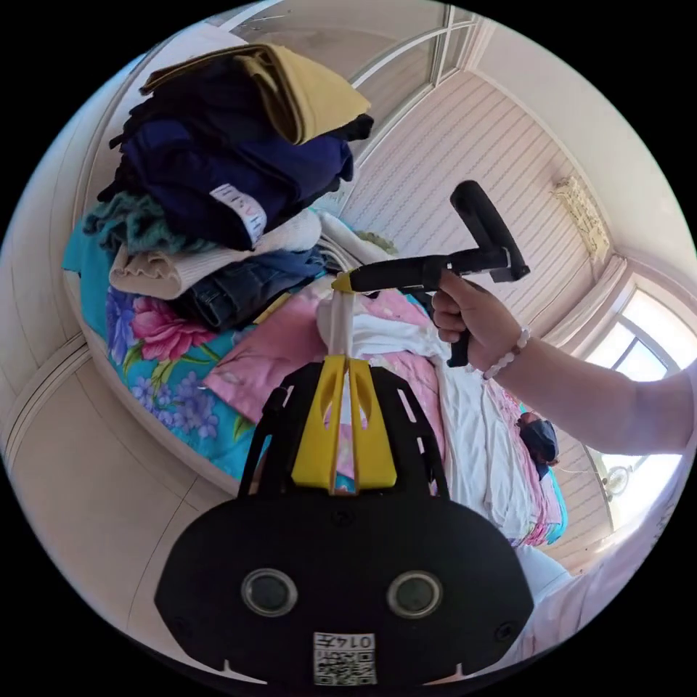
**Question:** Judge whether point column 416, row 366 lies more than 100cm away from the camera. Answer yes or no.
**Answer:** No

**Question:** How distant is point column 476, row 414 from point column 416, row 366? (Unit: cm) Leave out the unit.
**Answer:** 28.3

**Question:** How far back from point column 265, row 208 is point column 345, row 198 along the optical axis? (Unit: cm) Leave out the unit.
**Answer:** 153.6

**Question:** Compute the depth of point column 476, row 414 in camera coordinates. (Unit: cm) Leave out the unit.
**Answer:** 55.1

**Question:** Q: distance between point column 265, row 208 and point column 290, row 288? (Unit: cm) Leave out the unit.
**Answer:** 29.5

